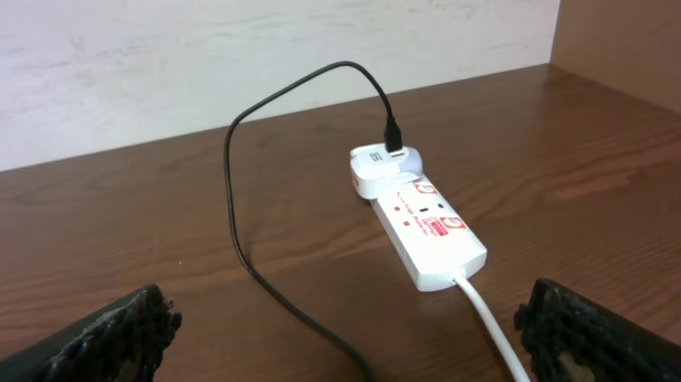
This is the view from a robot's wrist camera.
### The point at (335,101): how much farther than the point at (316,243)?
A) 9 centimeters
B) 19 centimeters
C) 27 centimeters
D) 13 centimeters
C

### In the actual world, the point at (283,44) is how far from the point at (263,261)?
A) 77 centimeters
B) 8 centimeters
C) 36 centimeters
D) 17 centimeters
C

### What's the depth of the point at (283,44) in this frame?
A) 262 centimeters
B) 25 centimeters
C) 120 centimeters
D) 55 centimeters
D

### Tell me whether the point at (321,340) is closer to the camera than the point at (263,261).
A) Yes
B) No
A

### From the viewpoint of this shot, is the point at (206,288) under 52 centimeters away?
A) Yes
B) No
A

### What's the distance to the point at (357,300) from the camera position?
A) 19 centimeters
B) 13 centimeters
C) 28 centimeters
D) 43 centimeters
C

### Give me the direct distance from the point at (357,300) to the point at (206,288).
A) 29 centimeters
B) 6 centimeters
C) 13 centimeters
C

